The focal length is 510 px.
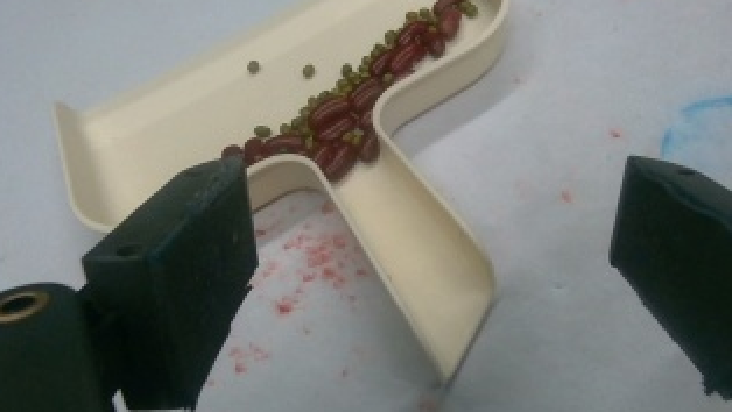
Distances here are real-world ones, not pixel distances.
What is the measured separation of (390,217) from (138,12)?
20.0 centimetres

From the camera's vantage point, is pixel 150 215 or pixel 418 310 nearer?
pixel 150 215

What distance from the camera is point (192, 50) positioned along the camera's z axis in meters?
0.25

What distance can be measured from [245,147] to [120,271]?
0.13 metres

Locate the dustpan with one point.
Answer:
[297,117]

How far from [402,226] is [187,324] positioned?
0.304 feet

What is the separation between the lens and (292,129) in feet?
0.65

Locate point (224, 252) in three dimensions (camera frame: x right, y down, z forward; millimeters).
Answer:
(-25, 8, 93)

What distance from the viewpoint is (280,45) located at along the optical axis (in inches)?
9.11

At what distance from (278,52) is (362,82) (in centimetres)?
5.2

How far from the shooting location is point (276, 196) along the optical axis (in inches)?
7.09

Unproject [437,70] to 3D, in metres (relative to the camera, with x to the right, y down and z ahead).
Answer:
(0.024, -0.046, 0.171)

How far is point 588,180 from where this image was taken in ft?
0.50

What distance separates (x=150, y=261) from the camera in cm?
7.2

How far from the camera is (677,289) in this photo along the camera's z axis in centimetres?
8.3

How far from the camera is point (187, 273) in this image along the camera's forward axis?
0.08m

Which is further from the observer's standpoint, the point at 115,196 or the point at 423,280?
the point at 115,196
